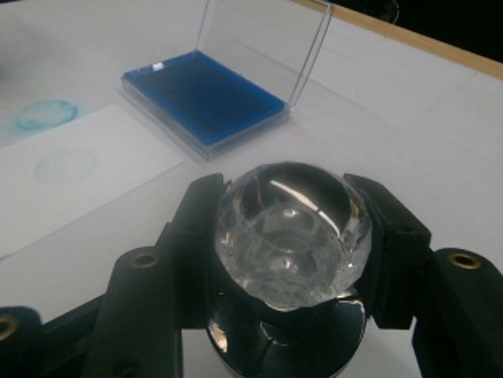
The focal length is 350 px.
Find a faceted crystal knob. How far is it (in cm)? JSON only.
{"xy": [294, 222], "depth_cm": 8.2}
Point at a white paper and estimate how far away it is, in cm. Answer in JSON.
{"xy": [18, 192], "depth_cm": 23.6}
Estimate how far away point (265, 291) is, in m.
0.076
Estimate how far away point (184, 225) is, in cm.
7.9
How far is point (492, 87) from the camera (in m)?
0.371
